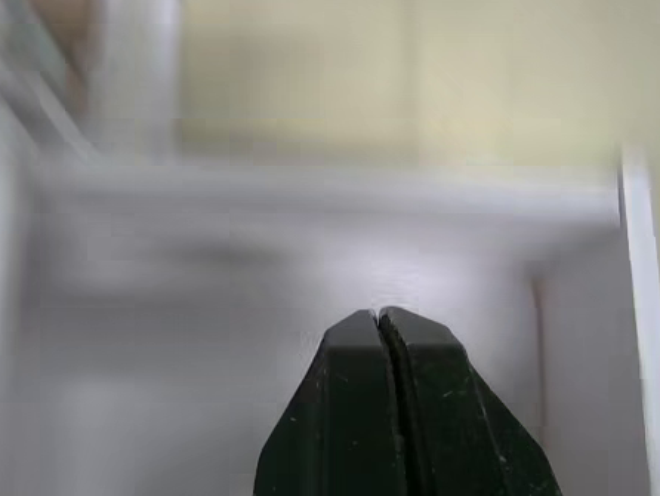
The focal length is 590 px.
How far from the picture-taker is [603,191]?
4.55 inches

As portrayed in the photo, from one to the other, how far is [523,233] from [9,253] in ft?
0.334

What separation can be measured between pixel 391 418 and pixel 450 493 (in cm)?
1.1

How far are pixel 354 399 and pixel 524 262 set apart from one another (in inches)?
3.45

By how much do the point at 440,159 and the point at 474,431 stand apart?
197mm

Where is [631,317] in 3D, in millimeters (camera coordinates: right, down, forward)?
(54, 12, 103)

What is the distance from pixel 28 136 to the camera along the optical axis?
0.104 metres

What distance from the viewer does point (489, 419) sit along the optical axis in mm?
64

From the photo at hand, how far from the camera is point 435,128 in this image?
0.833 feet

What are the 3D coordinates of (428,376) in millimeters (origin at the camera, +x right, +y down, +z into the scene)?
(12, 15, 69)

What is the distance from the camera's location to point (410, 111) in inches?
10.09

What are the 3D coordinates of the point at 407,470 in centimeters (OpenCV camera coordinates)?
(0.8, 2.4, 6.1)

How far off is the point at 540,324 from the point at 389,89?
0.511ft

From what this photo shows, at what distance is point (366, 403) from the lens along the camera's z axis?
65 mm

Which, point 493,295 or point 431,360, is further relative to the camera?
point 493,295

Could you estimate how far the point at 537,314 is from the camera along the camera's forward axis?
13.3 centimetres

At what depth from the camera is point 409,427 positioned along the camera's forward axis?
6.4cm

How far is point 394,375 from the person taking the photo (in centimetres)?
7.2
